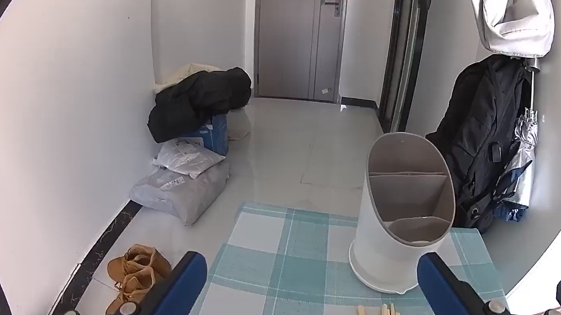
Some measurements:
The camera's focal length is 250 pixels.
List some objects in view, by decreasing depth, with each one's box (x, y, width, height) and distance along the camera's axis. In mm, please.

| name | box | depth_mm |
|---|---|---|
| white bag | [227, 107, 24, 33] | 1554 |
| blue box | [181, 114, 47, 42] | 1160 |
| gray plastic package | [153, 139, 71, 40] | 1030 |
| black jacket | [148, 67, 103, 76] | 893 |
| gray plastic package | [129, 161, 101, 64] | 886 |
| brown shoe | [107, 244, 64, 39] | 653 |
| brown shoe | [106, 266, 57, 49] | 563 |
| black backpack | [426, 54, 104, 179] | 389 |

